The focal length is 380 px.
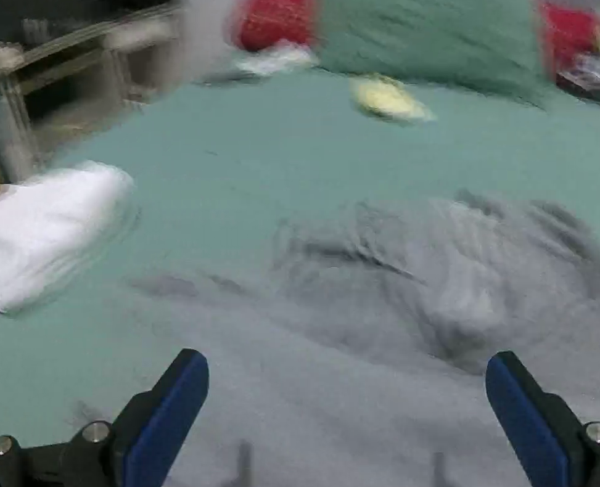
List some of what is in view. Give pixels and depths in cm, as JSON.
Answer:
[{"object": "bed", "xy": [246, 156], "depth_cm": 62.0}, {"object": "crumpled grey sweatshirt", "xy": [401, 359], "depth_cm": 29.2}]

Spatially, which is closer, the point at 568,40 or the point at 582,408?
the point at 582,408

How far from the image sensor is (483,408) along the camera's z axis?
9.58 inches

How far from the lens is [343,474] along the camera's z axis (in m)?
0.22

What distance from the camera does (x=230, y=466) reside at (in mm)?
233

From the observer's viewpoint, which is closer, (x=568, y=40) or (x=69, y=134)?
(x=568, y=40)

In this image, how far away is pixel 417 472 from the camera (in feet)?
0.71

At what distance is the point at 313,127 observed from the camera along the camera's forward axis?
689 mm

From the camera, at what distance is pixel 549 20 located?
0.79 m

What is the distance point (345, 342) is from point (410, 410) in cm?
8.2

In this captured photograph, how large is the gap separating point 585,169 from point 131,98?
1782 mm

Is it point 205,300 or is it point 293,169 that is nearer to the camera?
point 205,300

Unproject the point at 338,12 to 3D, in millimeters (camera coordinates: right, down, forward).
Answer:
(98, -677, 972)

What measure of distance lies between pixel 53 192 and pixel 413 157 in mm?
537

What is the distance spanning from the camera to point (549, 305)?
29.7 centimetres

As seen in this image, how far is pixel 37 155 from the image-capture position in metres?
1.33

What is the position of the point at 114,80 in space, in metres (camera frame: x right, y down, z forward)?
(-0.855, -0.731, 1.474)

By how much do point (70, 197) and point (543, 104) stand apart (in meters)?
0.98
